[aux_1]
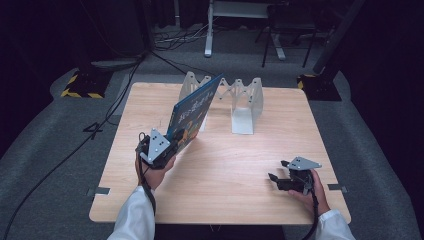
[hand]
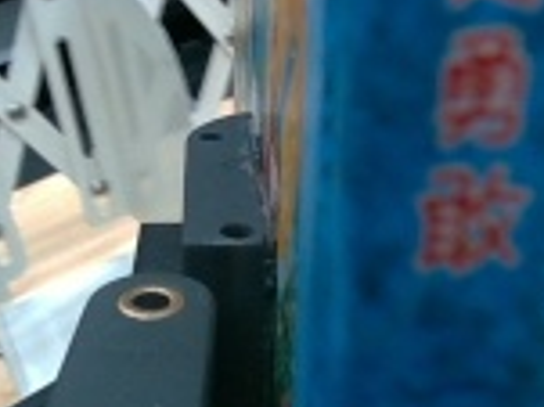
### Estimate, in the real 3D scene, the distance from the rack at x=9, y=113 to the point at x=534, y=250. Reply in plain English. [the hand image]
Roughly 13.4 inches in a straight line.

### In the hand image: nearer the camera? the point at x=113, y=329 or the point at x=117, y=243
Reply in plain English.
It looks like the point at x=113, y=329 is nearer.

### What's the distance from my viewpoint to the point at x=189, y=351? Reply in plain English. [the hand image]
It's 2.8 inches away.

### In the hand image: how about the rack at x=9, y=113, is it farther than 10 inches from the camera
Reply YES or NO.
YES

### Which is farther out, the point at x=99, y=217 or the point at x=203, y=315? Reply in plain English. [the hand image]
The point at x=99, y=217, by depth.

